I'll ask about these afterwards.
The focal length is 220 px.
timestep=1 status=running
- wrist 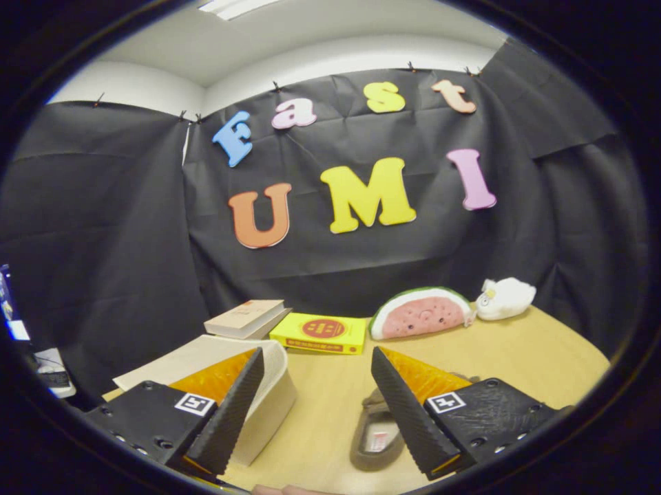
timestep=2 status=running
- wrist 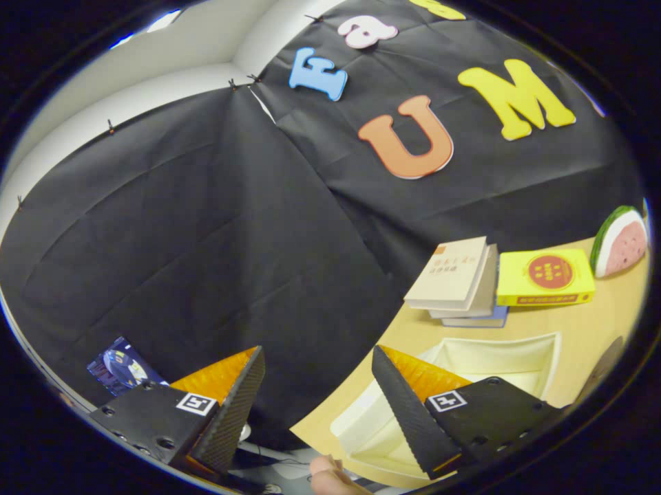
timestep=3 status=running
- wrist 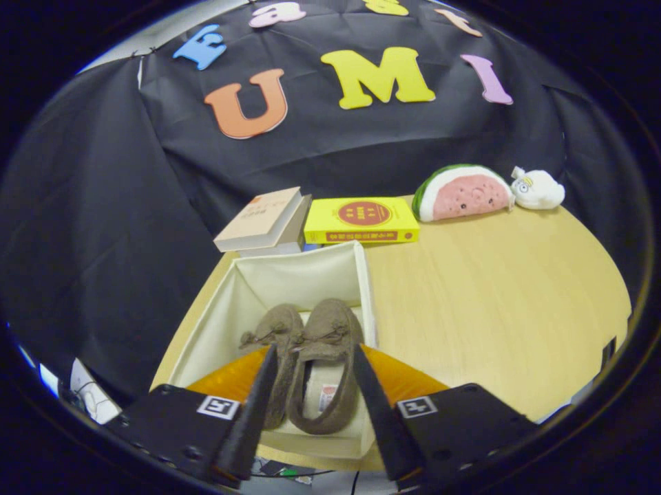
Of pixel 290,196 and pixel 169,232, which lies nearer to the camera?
pixel 290,196
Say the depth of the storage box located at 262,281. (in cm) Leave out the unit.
32.9
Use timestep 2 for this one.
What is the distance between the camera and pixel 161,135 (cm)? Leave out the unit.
68.3
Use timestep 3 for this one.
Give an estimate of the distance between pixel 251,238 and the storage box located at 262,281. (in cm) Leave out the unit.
19.2
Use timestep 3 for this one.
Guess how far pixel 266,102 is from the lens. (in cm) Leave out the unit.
63.8
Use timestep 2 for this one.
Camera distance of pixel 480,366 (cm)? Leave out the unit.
25.7
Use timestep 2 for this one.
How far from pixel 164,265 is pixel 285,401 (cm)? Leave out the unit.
88.0
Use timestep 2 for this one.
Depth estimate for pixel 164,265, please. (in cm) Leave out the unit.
66.9
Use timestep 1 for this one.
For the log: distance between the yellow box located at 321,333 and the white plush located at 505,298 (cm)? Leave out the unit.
55.3
